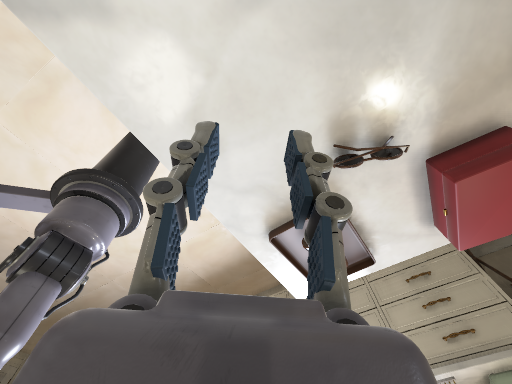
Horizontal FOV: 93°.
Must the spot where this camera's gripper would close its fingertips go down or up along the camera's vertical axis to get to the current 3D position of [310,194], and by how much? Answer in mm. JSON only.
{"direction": "down", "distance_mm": 21}

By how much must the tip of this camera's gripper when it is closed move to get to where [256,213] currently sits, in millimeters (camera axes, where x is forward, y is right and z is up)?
(380, 3, -66)

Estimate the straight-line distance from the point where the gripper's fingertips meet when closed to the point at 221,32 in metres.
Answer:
0.280

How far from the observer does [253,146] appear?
16.90 inches

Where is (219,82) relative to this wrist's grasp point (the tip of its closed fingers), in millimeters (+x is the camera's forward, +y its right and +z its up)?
(228, -53, 147)

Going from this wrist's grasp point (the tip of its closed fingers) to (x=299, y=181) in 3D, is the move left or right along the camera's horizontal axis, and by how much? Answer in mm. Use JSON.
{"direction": "right", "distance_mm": 22}

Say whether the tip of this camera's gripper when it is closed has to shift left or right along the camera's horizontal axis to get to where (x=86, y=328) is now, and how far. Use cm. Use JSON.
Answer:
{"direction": "left", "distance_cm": 2.9}

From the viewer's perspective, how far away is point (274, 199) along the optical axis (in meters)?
0.499

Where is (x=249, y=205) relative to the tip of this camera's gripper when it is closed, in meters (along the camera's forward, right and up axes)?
(0.366, -0.011, -0.048)

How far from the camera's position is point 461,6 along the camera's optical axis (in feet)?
1.074

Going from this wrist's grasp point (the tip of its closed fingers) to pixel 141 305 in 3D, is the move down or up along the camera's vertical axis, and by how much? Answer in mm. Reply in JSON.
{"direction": "down", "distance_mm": 48}

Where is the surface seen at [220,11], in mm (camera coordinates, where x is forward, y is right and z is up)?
(317, -47, 237)

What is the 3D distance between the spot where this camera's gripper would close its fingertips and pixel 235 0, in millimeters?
287

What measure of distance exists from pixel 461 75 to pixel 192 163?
47.3cm

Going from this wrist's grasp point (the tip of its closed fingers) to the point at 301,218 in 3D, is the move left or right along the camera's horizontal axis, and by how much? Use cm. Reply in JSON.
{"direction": "right", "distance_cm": 2.3}

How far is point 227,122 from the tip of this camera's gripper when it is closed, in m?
0.284

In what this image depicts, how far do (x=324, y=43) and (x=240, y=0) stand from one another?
0.127m

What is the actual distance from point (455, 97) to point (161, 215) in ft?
1.657

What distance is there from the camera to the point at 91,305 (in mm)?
2224

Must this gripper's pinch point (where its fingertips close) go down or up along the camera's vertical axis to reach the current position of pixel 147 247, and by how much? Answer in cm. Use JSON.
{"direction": "down", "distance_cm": 3.7}
